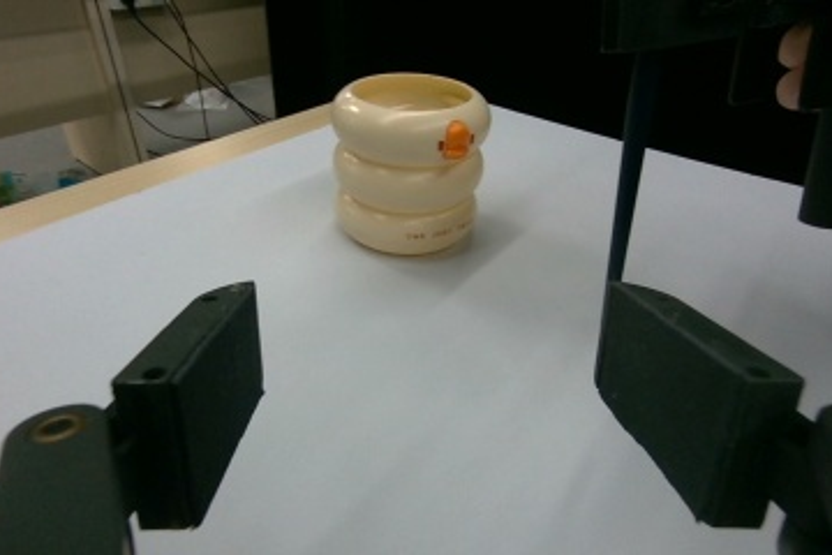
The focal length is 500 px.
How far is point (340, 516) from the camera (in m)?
0.201
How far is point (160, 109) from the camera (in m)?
2.336
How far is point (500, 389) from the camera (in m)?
0.258
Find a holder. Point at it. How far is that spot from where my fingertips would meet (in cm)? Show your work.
Where the fingertips would meet: pixel (433, 310), depth ≈ 11.4 cm
Holder: pixel (410, 165), depth ≈ 30.4 cm
Forward = object depth - fingertip depth = 30.4 - 11.4 = 19.0 cm
Right of the fingertips ≈ 0.2 cm
Down from the fingertips ≈ -7.5 cm
Straight-line distance = √(forward² + right² + down²) = √(19.0² + 0.2² + (-7.5)²) = 20.4 cm
